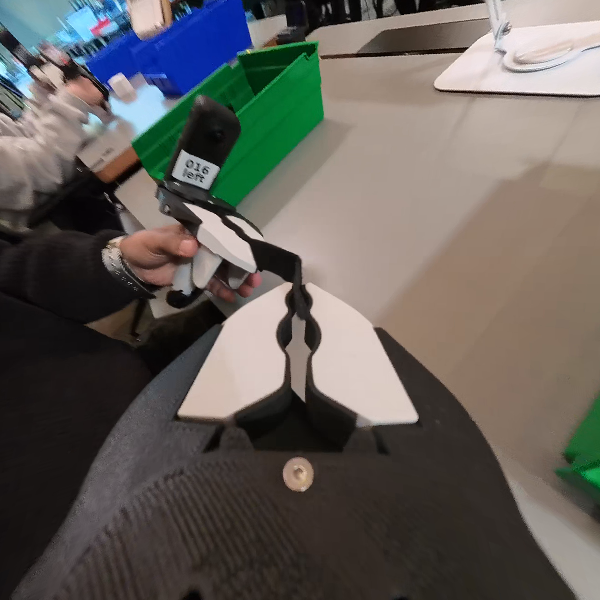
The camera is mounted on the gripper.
<question>does the camera sit more than 7.2 cm from pixel (381, 537)</question>
<answer>No</answer>
<question>Kindly provide the distance between pixel (568, 245) and pixel (444, 310). (Unit: cm) Just the number.</question>
<answer>11.7</answer>
<question>How much greater is the camera distance to pixel (60, 283) than to pixel (347, 484) (cm)? Just the number.</question>
<answer>25.4</answer>
<question>Pixel (567, 287): more than 9 cm from the lens or not?</question>
<answer>Yes</answer>
